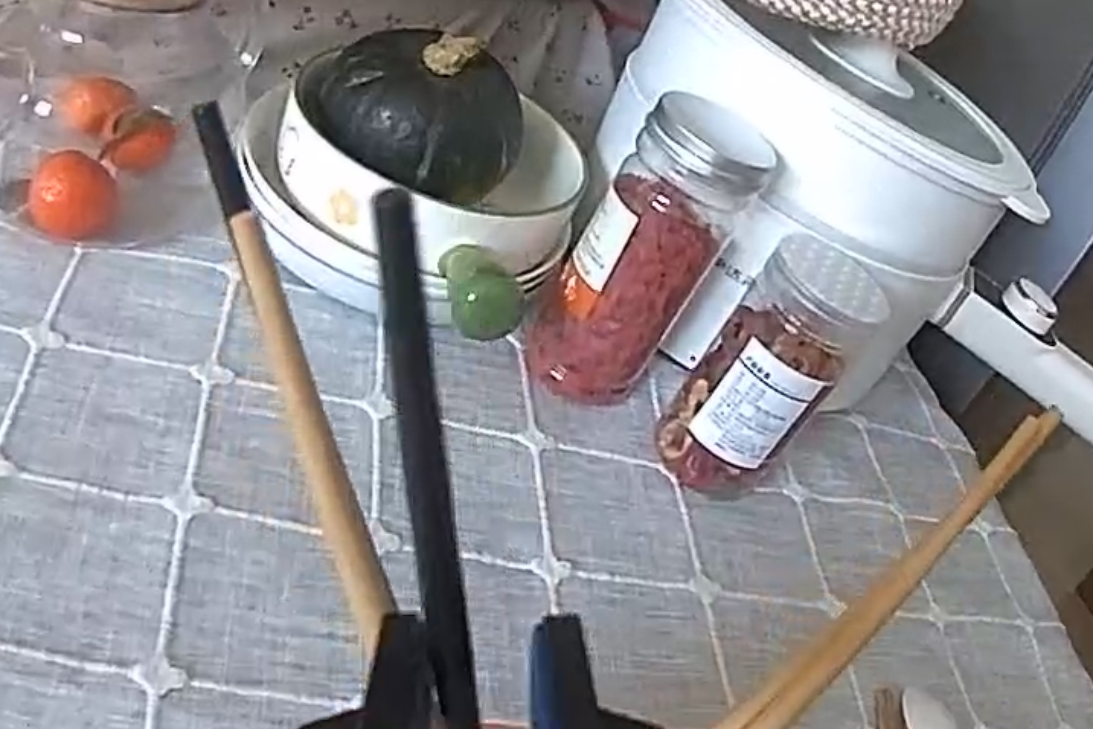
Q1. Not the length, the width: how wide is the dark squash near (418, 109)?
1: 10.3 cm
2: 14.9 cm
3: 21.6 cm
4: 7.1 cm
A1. 1

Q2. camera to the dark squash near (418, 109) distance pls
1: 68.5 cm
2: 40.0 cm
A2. 2

